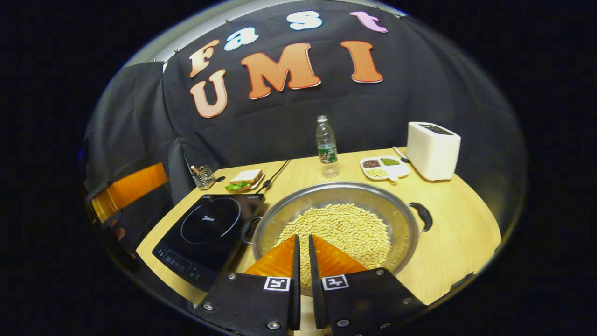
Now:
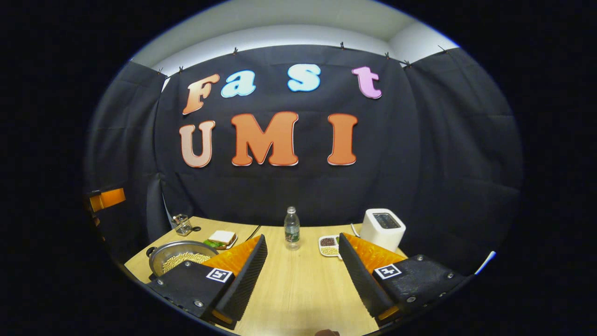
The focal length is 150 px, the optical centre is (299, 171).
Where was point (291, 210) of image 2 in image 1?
[321, 118]
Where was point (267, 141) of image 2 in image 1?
[283, 69]
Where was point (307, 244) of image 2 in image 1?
[347, 168]
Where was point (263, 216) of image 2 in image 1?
[292, 148]
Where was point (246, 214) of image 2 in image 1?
[273, 150]
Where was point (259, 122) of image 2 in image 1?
[270, 56]
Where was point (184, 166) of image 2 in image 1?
[201, 120]
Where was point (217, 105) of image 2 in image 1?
[223, 58]
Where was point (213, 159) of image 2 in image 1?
[230, 102]
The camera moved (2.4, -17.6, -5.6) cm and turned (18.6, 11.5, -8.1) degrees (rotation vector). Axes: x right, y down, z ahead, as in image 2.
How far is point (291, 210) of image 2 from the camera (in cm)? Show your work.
Same point in image 1: (321, 118)
Lens distortion: too large to triangulate
Estimated depth ≈ 51.8 cm
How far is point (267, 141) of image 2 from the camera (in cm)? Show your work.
Same point in image 1: (283, 69)
Lens distortion: too large to triangulate
Estimated depth ≈ 73.3 cm
